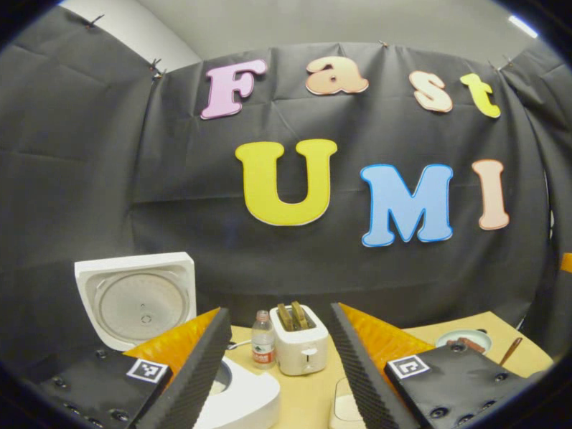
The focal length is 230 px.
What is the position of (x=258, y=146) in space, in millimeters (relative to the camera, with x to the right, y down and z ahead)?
(-98, -272, 773)

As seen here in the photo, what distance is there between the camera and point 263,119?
2.585 ft

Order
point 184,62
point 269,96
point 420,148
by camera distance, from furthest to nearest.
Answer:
point 184,62 > point 269,96 > point 420,148

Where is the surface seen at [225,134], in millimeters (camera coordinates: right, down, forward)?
(-228, -347, 804)

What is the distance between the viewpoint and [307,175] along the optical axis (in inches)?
30.08

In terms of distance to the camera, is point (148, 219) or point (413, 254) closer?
point (413, 254)

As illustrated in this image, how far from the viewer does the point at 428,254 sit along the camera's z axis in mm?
704

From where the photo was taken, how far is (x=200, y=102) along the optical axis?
0.829 m

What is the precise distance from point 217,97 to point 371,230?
0.851 m

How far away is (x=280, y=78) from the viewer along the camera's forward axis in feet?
2.576

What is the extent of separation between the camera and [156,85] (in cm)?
86.6

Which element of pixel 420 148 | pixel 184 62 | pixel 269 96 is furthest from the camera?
pixel 184 62

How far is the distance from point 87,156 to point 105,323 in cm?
71.5

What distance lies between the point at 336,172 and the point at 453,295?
0.729 metres

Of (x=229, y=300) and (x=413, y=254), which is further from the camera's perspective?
(x=229, y=300)

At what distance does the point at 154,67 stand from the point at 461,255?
1778 mm

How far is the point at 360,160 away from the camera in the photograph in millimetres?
743

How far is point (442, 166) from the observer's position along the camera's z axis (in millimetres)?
682

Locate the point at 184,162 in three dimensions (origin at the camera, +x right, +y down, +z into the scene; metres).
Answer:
(-0.398, -0.233, 0.820)

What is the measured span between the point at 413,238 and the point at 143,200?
1.066m

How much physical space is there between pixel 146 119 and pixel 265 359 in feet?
3.988

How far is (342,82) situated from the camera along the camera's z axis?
74.3 cm

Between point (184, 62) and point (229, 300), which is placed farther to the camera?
point (184, 62)
